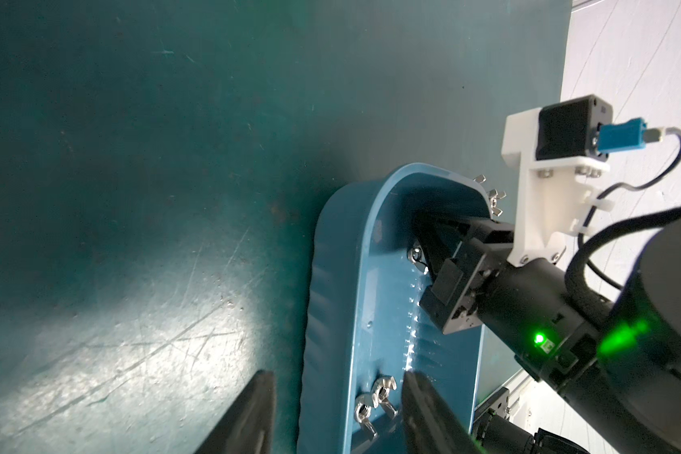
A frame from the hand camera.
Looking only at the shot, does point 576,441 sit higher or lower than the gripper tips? lower
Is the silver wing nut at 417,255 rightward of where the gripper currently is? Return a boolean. true
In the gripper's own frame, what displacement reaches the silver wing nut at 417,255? right: 7.3 cm, down: 4.6 cm and forward: 16.3 cm
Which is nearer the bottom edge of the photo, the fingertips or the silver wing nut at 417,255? the fingertips
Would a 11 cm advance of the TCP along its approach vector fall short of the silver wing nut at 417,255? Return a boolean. true
